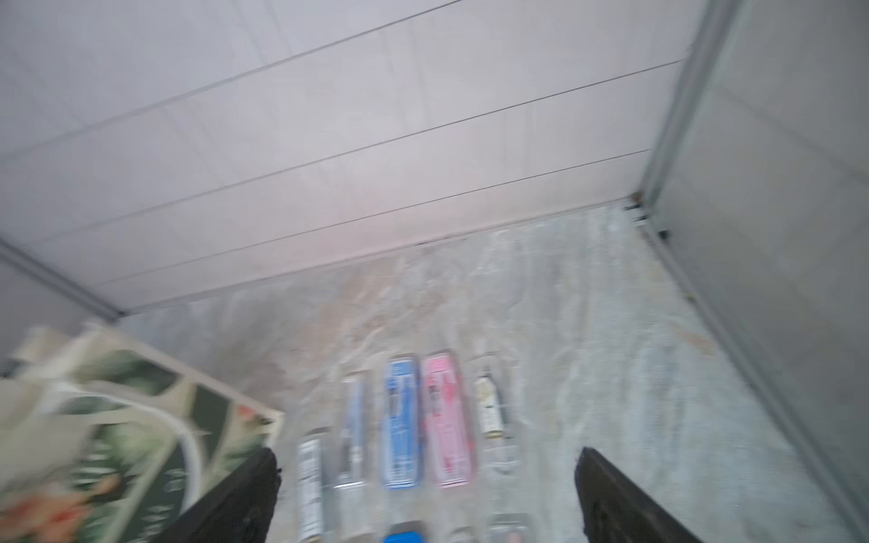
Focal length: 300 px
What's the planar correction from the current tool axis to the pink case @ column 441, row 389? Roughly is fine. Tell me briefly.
Move 2 centimeters to the right and 21 centimeters down.
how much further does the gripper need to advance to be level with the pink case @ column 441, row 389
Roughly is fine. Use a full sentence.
For the fingertips to be even with the pink case @ column 441, row 389, the arm must advance 25 centimeters.
